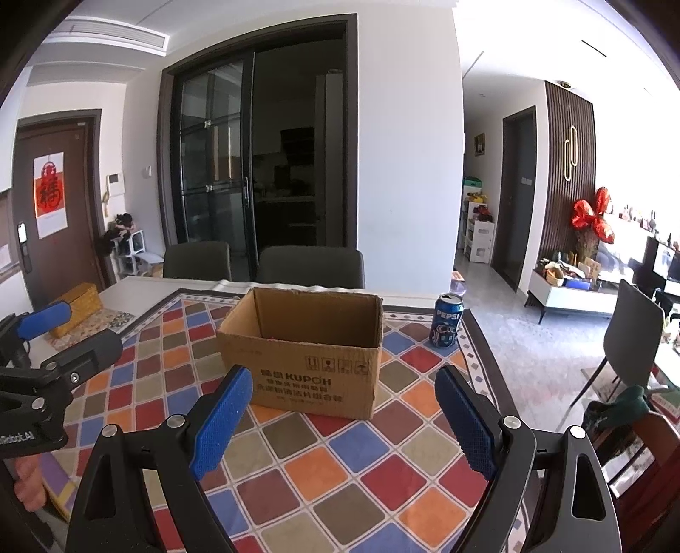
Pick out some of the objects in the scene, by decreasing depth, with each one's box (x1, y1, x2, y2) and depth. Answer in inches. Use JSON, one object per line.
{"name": "brown door", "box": [491, 106, 537, 291], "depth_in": 106.6}
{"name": "brown cardboard box", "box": [149, 262, 163, 278], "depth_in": 66.1}
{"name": "black sliding glass door", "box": [178, 57, 257, 282], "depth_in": 64.9}
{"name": "black sliding glass door", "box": [252, 38, 346, 252], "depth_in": 59.3}
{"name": "dark gray chair", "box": [163, 241, 232, 281], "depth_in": 38.6}
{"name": "dark gray chair", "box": [256, 246, 365, 289], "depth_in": 33.5}
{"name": "blue Pepsi can", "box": [430, 293, 464, 348], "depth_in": 19.6}
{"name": "brown cardboard box", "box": [217, 288, 383, 419], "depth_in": 12.5}

